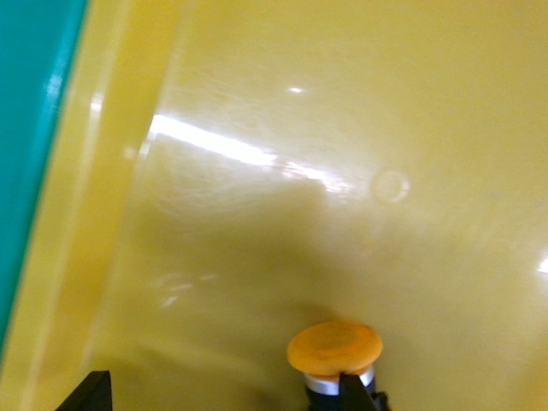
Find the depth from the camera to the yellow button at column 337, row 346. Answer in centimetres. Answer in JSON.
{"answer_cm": 15.8}

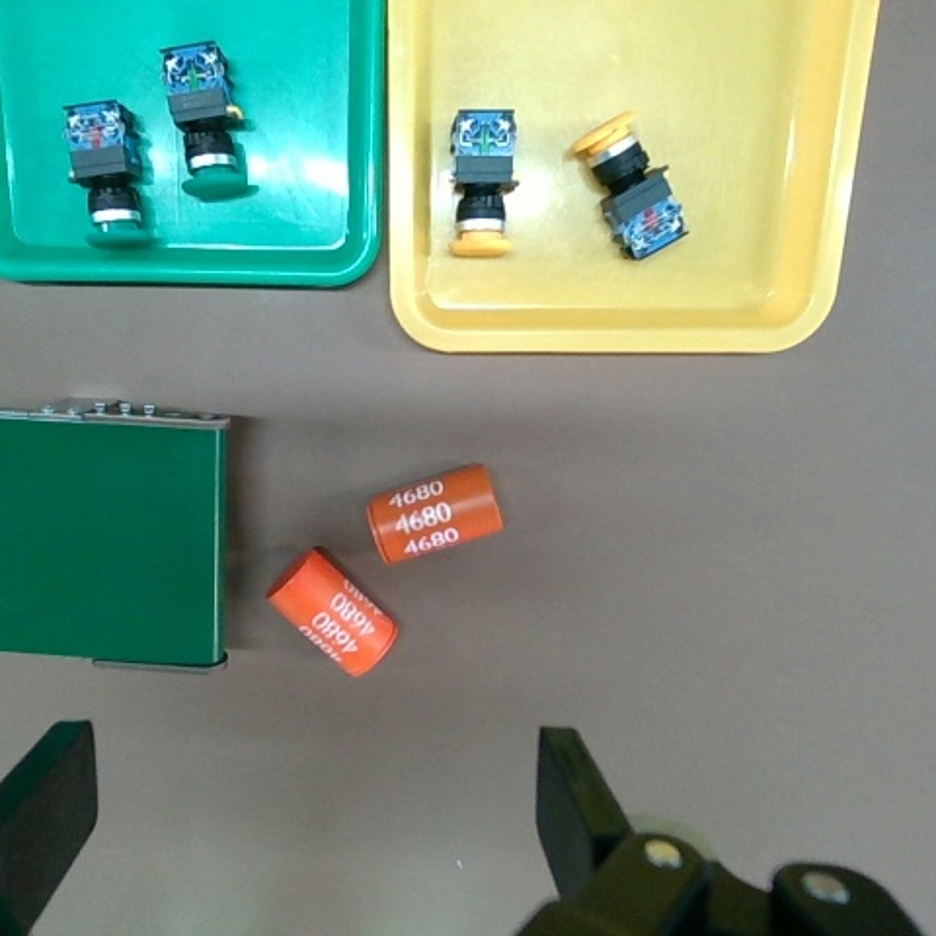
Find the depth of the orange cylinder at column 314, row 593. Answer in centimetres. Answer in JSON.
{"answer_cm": 48.1}

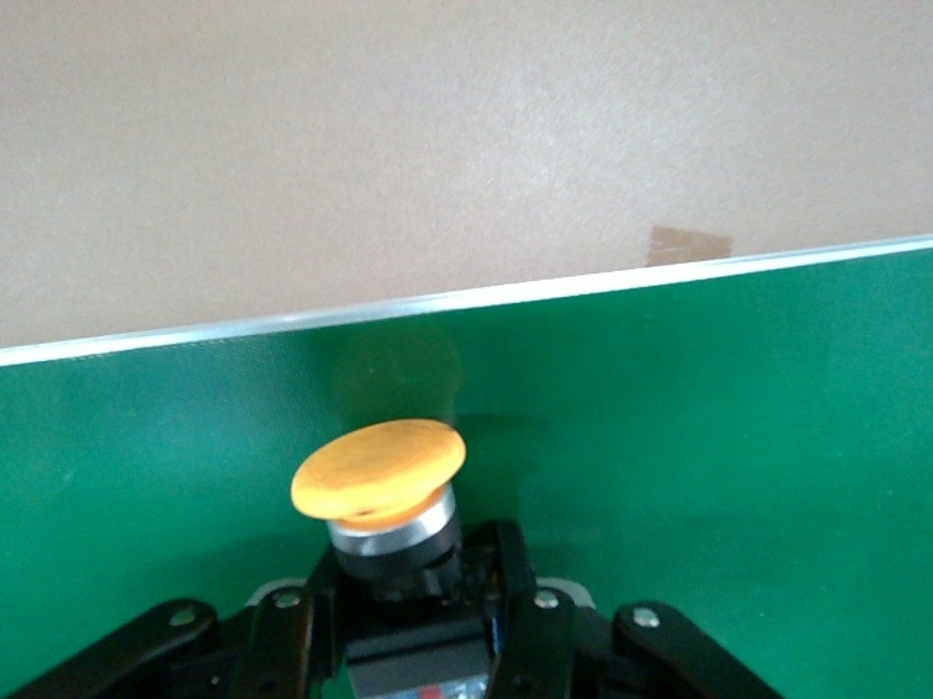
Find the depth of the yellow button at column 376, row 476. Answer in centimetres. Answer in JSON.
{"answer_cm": 12.0}

